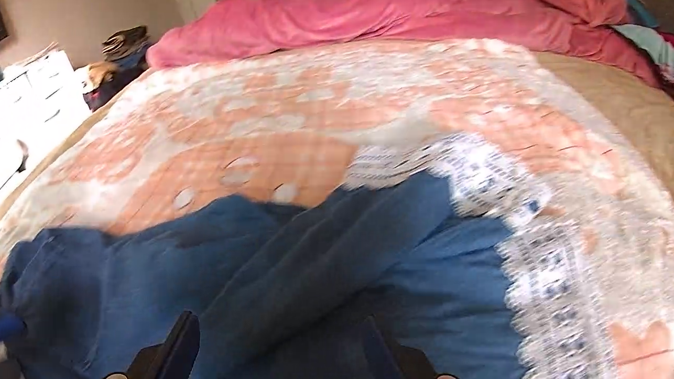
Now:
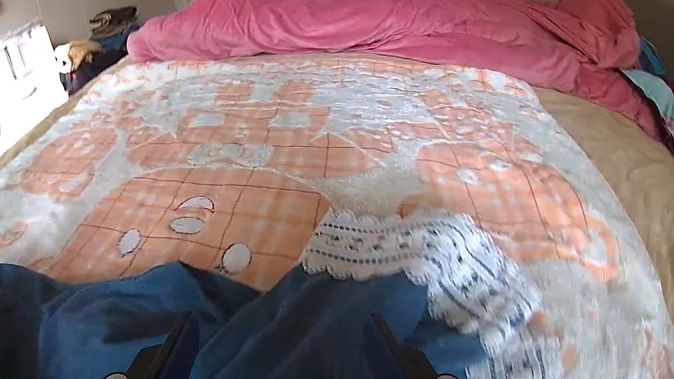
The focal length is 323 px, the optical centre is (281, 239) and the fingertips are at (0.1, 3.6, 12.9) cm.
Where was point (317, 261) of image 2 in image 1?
[355, 182]
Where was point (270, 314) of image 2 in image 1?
[322, 215]
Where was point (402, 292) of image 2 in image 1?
[428, 185]
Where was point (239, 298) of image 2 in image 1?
[293, 212]
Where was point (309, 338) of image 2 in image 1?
[357, 226]
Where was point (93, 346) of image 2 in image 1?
[163, 257]
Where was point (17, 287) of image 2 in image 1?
[78, 241]
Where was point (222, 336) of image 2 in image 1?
[283, 233]
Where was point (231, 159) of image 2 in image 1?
[268, 128]
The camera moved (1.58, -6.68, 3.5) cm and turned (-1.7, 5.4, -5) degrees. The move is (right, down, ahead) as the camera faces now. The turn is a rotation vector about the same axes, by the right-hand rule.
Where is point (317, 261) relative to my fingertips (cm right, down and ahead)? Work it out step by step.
In image 1: (355, 182)
Lens distortion: small
Corrected for the turn = (355, 182) rotated by (1.7, -5.4, 5) degrees = (329, 178)
Parallax in y = 178 - 261 = -83 px
Pixels from centre = 178 - 239 = -61 px
Depth = (focal length · move down - pixels from centre · move ahead) / parallax = (323 · (-6.68) - (-61) · 3.5) / (-83) = (-2157.64 - (-213.5)) / (-83) = -1944.14 / (-83) = 23.4 cm
Right of the camera = (x - centre x) · depth / focal length = (317 - 281) · 23.4 / 323 = 2.6 cm
Down from the camera = (y - centre y) · depth / focal length = (261 - 239) · 23.4 / 323 = 1.6 cm
Offset = (right, down, depth) - fingertips = (2.6, 1.6, 23.4) - (0.1, 3.6, 12.9) = (2.5, -2.0, 10.5) cm
If I closed now, would that point be between the fingertips? no
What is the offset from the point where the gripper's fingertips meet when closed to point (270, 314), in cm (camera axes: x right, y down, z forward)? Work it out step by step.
In image 1: (322, 215)
Lens distortion: small
Corrected for the turn = (322, 215) rotated by (1.7, -5.4, 5) degrees = (294, 208)
Parallax in y = 208 - 314 = -106 px
Pixels from centre = 208 - 239 = -31 px
Depth = (focal length · move down - pixels from centre · move ahead) / parallax = (323 · (-6.68) - (-31) · 3.5) / (-106) = (-2157.64 - (-108.5)) / (-106) = -2049.14 / (-106) = 19.3 cm
Right of the camera = (x - centre x) · depth / focal length = (270 - 281) · 19.3 / 323 = -0.7 cm
Down from the camera = (y - centre y) · depth / focal length = (314 - 239) · 19.3 / 323 = 4.5 cm
Offset = (right, down, depth) - fingertips = (-0.7, 4.5, 19.3) - (0.1, 3.6, 12.9) = (-0.8, 0.9, 6.4) cm
If I closed now, would that point be between the fingertips? no
